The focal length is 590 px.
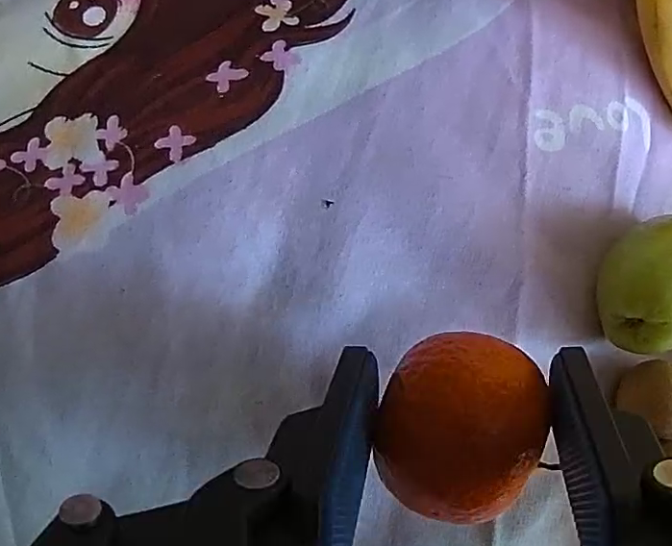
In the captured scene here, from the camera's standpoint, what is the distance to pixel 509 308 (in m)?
0.160

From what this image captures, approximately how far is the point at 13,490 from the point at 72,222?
2.69 inches

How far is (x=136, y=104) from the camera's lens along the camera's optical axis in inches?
5.83

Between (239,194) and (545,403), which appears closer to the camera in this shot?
(545,403)

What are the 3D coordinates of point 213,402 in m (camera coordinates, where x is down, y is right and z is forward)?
(0.031, -0.030, 0.140)

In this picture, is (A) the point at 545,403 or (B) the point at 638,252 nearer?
(A) the point at 545,403

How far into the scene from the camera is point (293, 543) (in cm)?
7.5

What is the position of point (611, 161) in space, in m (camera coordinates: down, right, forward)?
(-0.036, 0.090, 0.176)

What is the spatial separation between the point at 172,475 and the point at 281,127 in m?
0.093

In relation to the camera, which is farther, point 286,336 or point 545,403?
point 286,336

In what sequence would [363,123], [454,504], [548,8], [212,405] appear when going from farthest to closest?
[548,8] > [363,123] > [212,405] > [454,504]

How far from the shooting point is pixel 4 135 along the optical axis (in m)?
0.139

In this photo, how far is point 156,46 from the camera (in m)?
0.152

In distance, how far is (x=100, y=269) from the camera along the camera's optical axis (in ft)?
0.456

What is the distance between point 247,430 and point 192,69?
95 millimetres

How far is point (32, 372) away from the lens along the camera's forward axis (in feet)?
0.428

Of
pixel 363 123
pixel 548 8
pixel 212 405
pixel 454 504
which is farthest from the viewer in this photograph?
pixel 548 8

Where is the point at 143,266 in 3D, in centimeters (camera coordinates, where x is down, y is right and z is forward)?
(-0.1, -4.8, 14.2)

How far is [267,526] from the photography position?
0.261ft

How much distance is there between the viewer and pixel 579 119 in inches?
6.90

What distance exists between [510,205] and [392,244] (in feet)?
0.127

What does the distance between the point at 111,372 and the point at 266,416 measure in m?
0.040

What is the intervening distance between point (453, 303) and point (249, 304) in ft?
0.178
